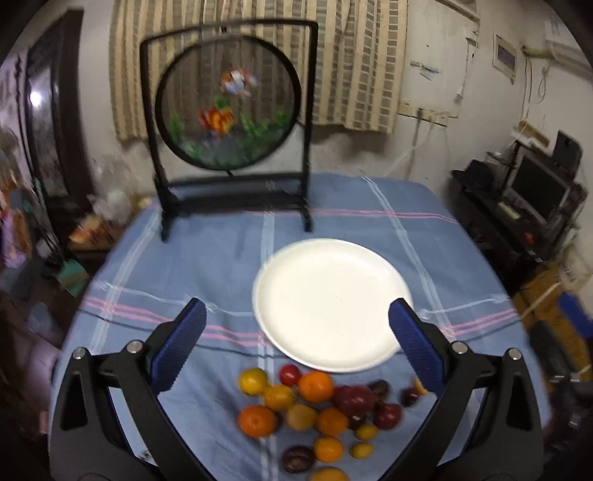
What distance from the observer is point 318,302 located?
0.36 meters

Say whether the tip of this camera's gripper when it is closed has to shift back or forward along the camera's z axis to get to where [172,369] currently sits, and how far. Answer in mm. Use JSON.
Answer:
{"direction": "back", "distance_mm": 62}

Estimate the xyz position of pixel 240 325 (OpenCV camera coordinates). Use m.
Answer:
(-0.086, 0.140, 0.323)

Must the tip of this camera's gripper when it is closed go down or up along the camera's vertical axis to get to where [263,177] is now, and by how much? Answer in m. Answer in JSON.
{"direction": "up", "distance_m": 0.161}

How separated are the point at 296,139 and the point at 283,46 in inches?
18.84

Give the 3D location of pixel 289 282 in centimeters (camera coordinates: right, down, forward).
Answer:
(-1.1, 8.2, 38.4)

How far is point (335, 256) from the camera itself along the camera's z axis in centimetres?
42.7

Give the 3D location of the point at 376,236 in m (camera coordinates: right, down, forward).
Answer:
(0.180, 0.004, 0.488)

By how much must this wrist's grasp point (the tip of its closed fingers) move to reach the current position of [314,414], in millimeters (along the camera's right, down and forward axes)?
(22, 179, 76)

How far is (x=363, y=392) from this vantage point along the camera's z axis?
20.3 centimetres

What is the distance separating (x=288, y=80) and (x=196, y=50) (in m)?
0.19

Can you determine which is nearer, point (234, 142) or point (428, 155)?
point (234, 142)

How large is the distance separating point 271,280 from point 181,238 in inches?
9.66

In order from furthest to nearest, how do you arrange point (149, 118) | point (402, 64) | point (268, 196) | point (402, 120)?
point (402, 120), point (402, 64), point (268, 196), point (149, 118)

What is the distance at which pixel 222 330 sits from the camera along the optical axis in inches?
12.09

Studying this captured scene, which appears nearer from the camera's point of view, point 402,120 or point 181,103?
point 181,103

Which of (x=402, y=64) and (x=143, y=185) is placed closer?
(x=402, y=64)

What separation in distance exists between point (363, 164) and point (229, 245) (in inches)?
37.48

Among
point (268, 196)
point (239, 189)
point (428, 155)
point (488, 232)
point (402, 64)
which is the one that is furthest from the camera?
point (428, 155)

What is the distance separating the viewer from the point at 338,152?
3.650 feet

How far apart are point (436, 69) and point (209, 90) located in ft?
3.78

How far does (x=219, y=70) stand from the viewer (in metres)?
0.33

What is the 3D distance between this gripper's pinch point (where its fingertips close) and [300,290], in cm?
25.3

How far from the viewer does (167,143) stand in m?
0.40

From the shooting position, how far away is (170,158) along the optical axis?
1058 millimetres

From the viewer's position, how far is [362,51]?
2.175 ft

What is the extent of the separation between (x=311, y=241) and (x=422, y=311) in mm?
247
